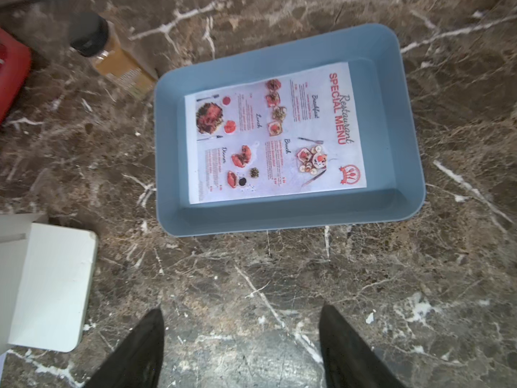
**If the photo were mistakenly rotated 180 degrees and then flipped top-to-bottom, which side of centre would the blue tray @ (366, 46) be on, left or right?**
left

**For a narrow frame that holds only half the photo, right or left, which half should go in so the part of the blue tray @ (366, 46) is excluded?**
left

